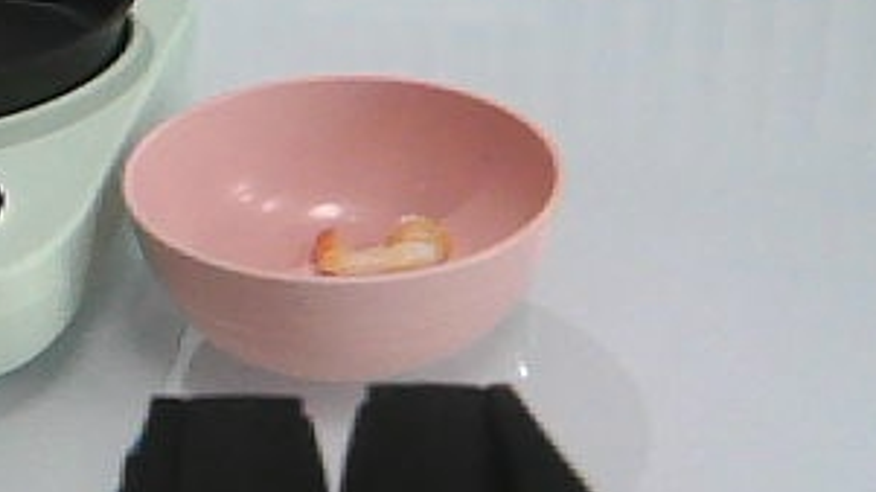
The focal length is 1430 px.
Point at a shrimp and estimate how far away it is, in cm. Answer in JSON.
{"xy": [414, 243], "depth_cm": 45.1}
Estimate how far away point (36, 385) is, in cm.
43.2
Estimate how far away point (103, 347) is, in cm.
45.0
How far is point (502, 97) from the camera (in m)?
0.615
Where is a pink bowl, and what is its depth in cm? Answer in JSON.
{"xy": [234, 187], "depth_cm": 47.1}
